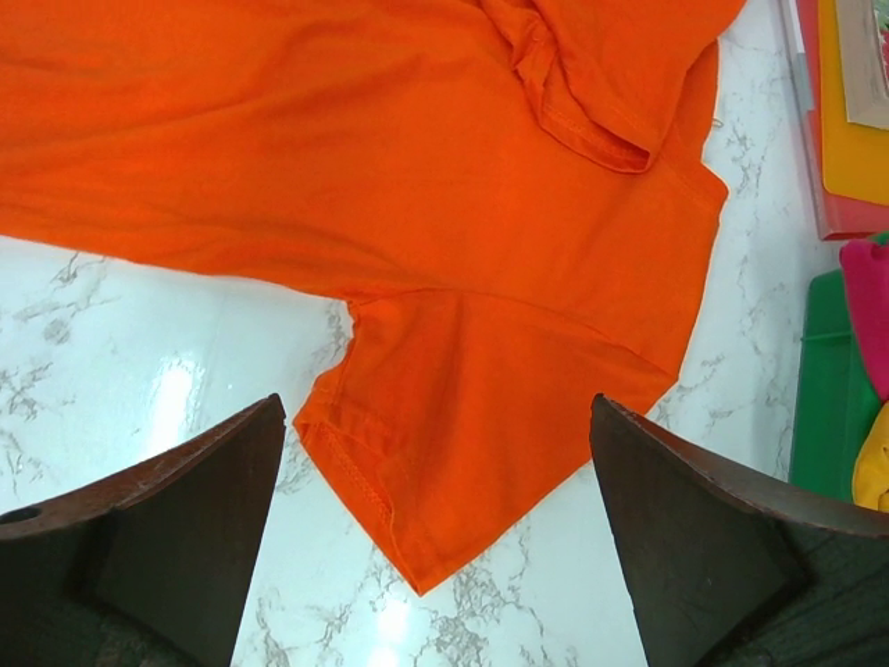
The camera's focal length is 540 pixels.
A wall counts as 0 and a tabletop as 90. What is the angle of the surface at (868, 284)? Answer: roughly 15°
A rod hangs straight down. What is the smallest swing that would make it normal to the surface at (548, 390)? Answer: roughly 2°
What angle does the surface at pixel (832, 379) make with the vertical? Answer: roughly 12°
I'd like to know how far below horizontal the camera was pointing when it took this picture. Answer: roughly 78°
